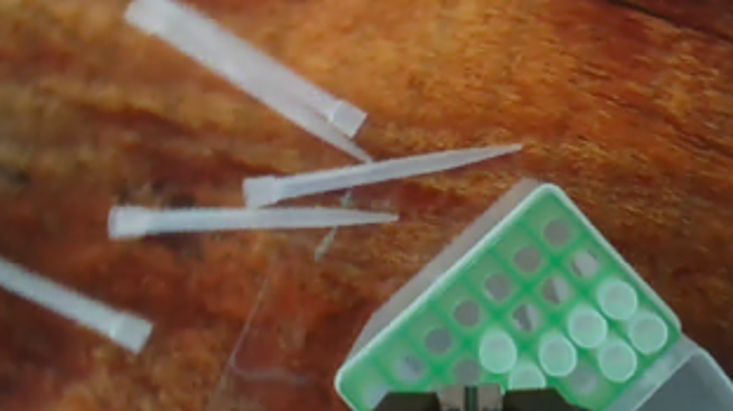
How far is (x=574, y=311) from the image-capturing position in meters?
0.440

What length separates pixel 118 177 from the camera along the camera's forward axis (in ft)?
1.929

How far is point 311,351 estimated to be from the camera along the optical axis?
1.930 feet

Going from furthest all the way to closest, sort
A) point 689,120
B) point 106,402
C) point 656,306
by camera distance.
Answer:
1. point 106,402
2. point 689,120
3. point 656,306

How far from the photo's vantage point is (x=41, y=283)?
595mm

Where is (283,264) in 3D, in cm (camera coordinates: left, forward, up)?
(4.4, 58.5, -3.1)

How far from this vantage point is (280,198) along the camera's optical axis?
0.580 meters

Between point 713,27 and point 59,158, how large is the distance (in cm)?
35.8

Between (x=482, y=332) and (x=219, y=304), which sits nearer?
(x=482, y=332)

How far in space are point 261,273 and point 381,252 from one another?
65 mm

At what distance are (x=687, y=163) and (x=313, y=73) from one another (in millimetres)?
209

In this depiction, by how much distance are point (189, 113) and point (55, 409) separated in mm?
172

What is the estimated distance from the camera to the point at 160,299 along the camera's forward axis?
59.2 centimetres

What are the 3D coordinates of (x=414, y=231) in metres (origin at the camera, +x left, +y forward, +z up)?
(-0.026, 0.578, -0.014)

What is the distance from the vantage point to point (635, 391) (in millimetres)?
440

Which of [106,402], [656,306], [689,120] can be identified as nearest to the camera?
[656,306]

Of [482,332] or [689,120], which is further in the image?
[689,120]

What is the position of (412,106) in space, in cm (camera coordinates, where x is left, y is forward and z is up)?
(-2.4, 57.3, 5.3)

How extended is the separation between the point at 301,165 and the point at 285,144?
0.047 feet

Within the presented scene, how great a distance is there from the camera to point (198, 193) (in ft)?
1.921

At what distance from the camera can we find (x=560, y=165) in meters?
0.569

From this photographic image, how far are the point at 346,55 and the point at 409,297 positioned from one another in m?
0.135

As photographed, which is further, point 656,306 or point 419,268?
point 419,268
